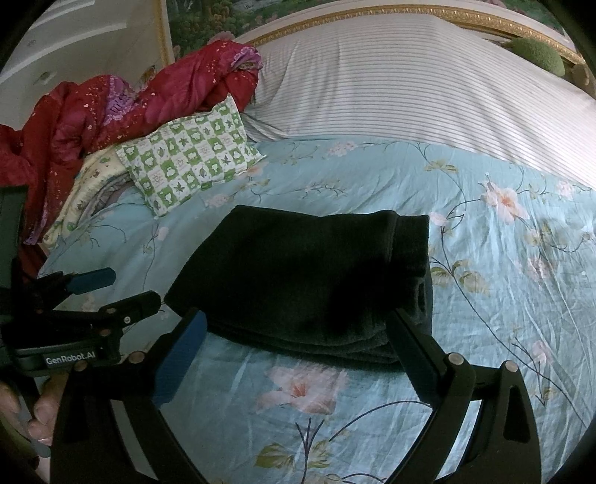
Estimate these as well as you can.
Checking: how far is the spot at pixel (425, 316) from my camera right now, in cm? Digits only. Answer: 13.6
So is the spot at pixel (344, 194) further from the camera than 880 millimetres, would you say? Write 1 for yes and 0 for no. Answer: 0
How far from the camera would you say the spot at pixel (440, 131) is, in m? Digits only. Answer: 0.448
